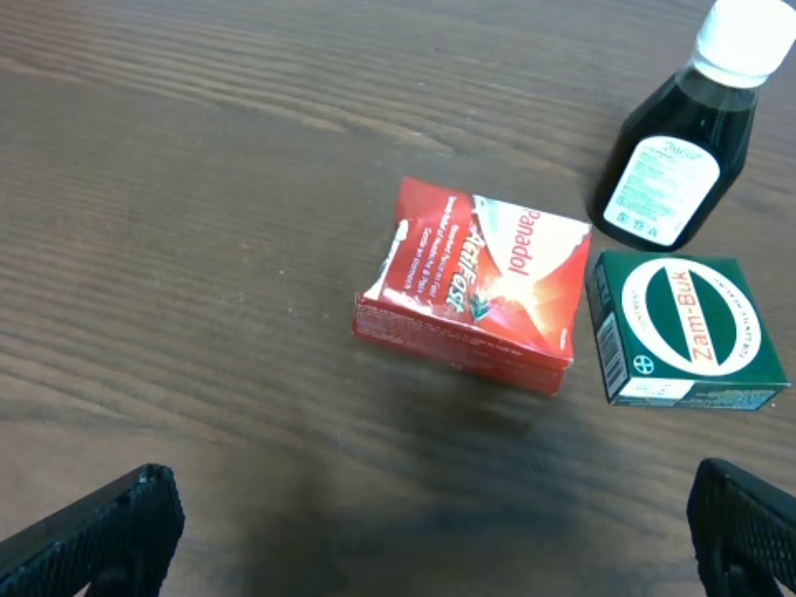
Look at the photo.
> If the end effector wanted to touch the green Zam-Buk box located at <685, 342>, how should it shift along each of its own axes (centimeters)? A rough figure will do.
right by 10 cm, down by 4 cm, forward by 11 cm
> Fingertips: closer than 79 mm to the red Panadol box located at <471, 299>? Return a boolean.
false
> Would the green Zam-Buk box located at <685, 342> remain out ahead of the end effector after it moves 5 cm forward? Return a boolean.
true
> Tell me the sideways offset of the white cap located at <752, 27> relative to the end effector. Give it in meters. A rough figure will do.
right by 0.12 m
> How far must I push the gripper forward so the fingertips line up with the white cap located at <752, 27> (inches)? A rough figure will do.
roughly 5 in
